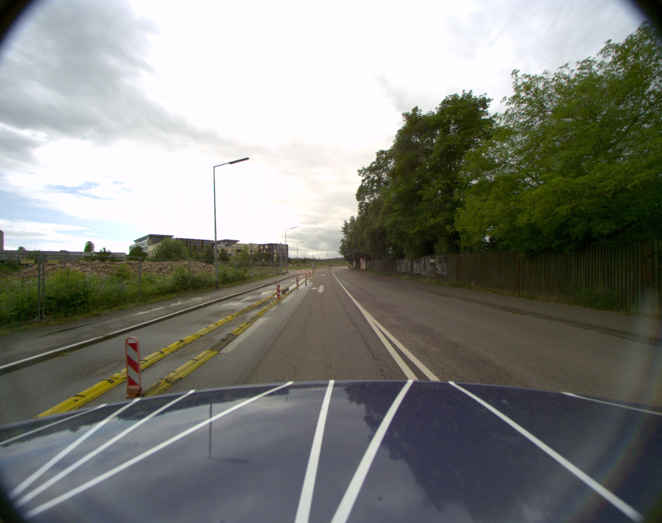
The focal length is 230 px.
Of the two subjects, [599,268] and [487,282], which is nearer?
[599,268]

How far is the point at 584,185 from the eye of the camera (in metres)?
5.60

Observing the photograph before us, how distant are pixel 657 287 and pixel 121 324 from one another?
15.1m

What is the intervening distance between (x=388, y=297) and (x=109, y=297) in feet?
38.1

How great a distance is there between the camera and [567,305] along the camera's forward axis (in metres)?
7.83

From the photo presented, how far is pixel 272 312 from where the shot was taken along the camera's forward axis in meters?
8.71

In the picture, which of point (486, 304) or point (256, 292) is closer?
point (486, 304)

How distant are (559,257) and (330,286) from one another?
41.6 feet

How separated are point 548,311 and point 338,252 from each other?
51423 mm

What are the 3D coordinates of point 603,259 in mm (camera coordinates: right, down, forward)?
(8569, -140, 7349)

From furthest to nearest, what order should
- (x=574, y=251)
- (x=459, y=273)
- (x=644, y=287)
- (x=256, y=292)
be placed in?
1. (x=256, y=292)
2. (x=459, y=273)
3. (x=574, y=251)
4. (x=644, y=287)

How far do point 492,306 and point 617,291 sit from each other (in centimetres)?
322

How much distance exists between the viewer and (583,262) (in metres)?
7.90

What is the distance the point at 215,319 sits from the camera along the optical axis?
308 inches

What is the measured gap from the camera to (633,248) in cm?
673

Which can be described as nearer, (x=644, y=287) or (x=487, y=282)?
(x=644, y=287)

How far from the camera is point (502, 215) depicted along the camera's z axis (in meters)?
8.08

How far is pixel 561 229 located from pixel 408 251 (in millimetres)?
14436

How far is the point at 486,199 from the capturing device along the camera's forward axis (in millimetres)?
9953

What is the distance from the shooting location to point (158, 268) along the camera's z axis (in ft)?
78.2

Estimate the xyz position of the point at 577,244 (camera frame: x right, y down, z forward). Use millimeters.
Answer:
(8312, -658, 7878)

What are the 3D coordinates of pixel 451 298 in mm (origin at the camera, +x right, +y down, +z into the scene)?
(5655, 1628, 11056)

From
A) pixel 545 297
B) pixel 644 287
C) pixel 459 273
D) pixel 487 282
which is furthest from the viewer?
pixel 459 273
